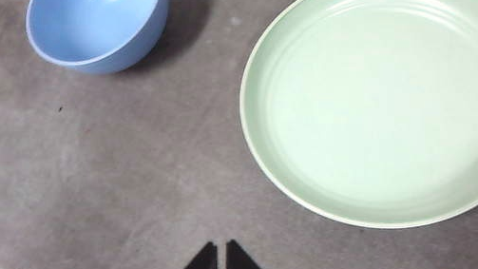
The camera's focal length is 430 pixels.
Question: Is the green plate seen at (377, 99) lost if only the left half of the frame is kept?
Answer: yes

Question: After a pan to centre the blue bowl seen at (96, 15) that goes twice as far as needed, on which side of centre does the blue bowl seen at (96, 15) end up, left or right?
Answer: right

